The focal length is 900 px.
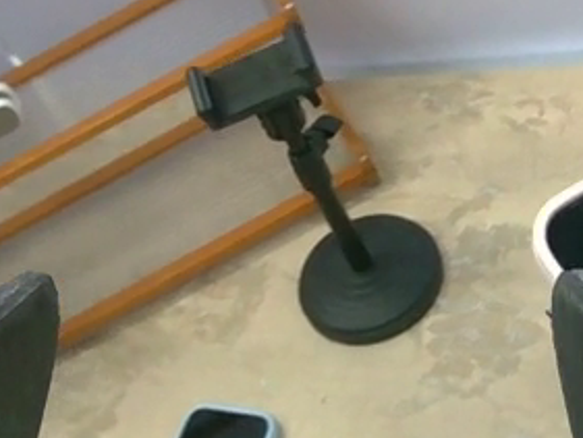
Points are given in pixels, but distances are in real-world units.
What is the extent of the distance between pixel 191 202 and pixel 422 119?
21.9cm

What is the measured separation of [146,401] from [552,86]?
41.8cm

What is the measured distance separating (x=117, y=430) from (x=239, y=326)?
0.121 metres

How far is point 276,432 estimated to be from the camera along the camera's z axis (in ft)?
2.052

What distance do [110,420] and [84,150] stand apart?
31.9 centimetres

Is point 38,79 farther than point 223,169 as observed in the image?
No

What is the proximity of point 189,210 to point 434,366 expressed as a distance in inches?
11.51

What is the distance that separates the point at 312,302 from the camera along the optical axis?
2.222ft

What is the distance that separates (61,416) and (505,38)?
49.0 cm

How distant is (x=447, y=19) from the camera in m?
0.793

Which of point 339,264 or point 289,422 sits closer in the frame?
point 289,422

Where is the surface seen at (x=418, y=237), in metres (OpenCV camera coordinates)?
(0.095, 0.014, 0.677)

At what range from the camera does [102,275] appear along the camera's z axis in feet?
2.632

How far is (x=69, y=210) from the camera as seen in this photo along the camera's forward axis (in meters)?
0.878

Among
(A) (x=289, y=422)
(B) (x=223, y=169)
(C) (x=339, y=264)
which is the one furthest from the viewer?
(B) (x=223, y=169)

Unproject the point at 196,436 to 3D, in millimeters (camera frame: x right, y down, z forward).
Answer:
(-67, 154, 646)

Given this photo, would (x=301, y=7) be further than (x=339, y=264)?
Yes

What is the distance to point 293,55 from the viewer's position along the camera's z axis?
0.513 meters

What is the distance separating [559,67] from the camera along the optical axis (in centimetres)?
75.9

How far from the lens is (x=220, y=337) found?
71.1 centimetres

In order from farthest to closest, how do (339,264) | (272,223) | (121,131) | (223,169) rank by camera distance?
1. (121,131)
2. (223,169)
3. (272,223)
4. (339,264)

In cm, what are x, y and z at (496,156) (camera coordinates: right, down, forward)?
(16.5, -5.0, 72.0)

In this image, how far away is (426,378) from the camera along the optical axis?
0.616 m
